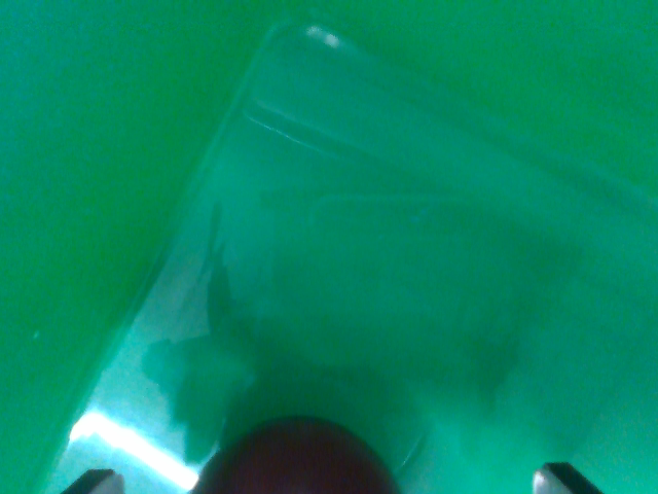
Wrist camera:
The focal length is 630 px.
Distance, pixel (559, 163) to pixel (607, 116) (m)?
About 0.019 metres
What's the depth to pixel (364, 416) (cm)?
About 16.9 centimetres
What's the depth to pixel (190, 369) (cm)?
About 16.8 centimetres
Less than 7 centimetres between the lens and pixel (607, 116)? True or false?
False
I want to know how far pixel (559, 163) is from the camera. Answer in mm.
About 165 millimetres
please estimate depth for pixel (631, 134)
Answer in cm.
About 15.2 centimetres
